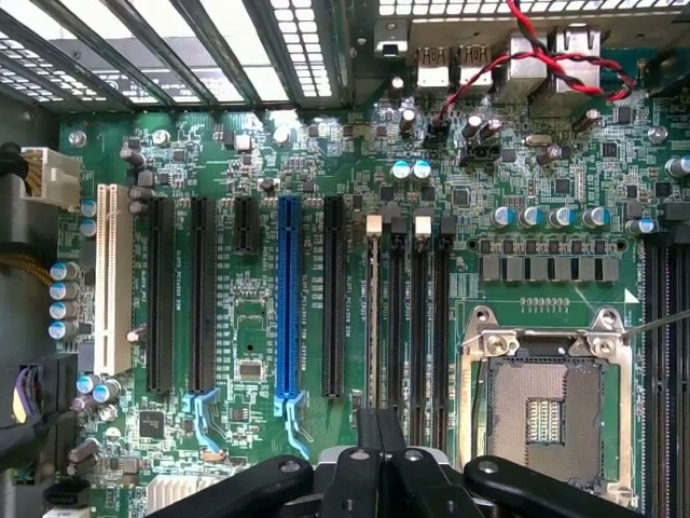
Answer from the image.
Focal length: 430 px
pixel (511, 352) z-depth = 19 cm
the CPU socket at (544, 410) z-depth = 19 cm
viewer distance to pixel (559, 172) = 19 cm
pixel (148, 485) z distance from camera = 20 cm
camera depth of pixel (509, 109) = 19 cm
